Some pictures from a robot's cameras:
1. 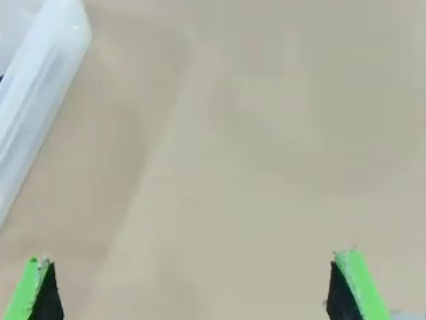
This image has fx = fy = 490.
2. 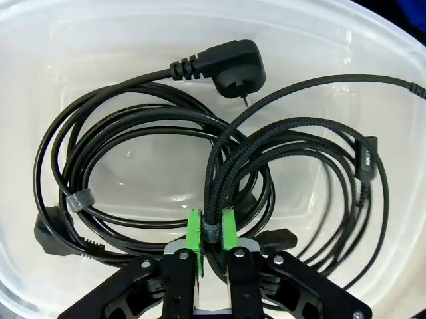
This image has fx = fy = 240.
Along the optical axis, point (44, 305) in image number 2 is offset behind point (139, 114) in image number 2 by 92 mm.
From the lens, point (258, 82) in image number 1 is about 456 mm away.
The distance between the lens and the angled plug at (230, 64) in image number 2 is 146 mm.
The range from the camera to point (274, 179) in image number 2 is 222 mm.
